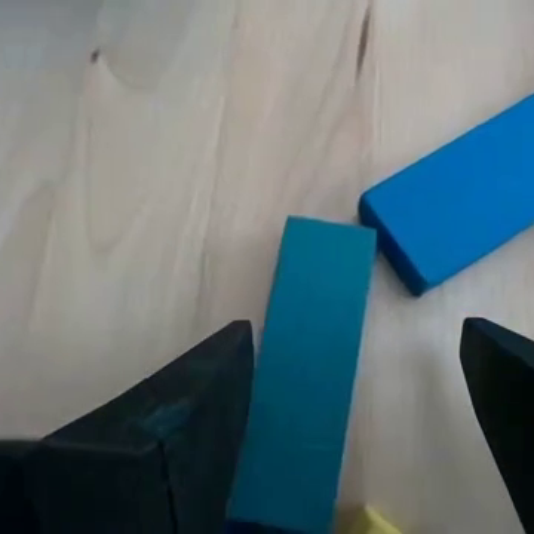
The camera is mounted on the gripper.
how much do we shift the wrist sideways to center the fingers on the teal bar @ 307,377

Left by 1.0 centimeters.

